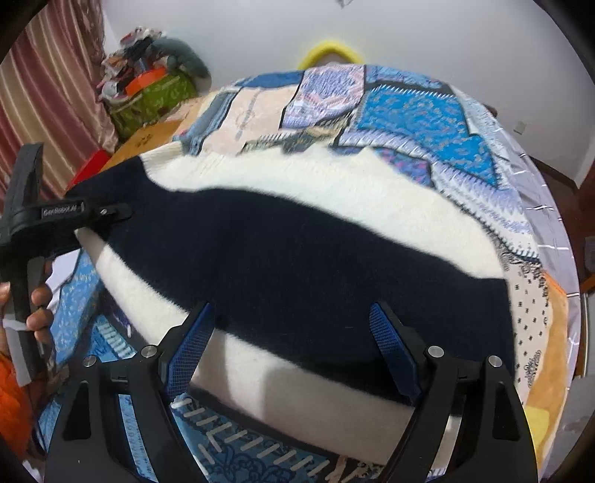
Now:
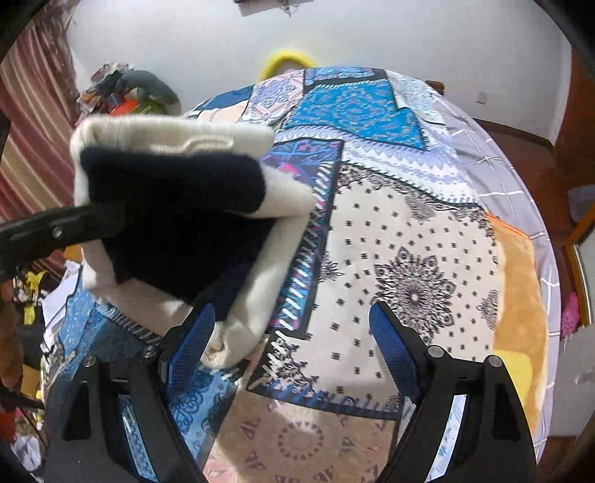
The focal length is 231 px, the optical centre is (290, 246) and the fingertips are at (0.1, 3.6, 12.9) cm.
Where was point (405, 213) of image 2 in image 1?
[488, 263]
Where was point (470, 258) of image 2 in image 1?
[529, 318]
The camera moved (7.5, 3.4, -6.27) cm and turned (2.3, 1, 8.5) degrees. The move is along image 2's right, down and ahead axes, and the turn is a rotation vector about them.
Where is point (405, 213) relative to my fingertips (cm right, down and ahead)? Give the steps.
Same point in image 1: (488, 263)
Lens distortion: too large to triangulate
Depth ≈ 23.9 cm
Right of the camera ≈ 13.3 cm
Down from the camera ≈ -3.8 cm
From the fingertips = (right, down, depth) - fingertips = (13.3, -3.8, 23.9) - (0.1, 3.6, 12.9) = (13.2, -7.4, 11.0) cm
If I closed now, would that point be between the fingertips? no
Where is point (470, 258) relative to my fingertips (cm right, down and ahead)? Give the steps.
Same point in image 1: (529, 318)
Lens distortion: too large to triangulate
Depth ≈ 21.2 cm
Right of the camera ≈ 21.5 cm
Down from the camera ≈ 1.4 cm
From the fingertips = (right, down, depth) - fingertips = (21.5, 1.4, 21.2) - (0.1, 3.6, 12.9) = (21.4, -2.2, 8.3) cm
If I closed now, would that point be between the fingertips? no
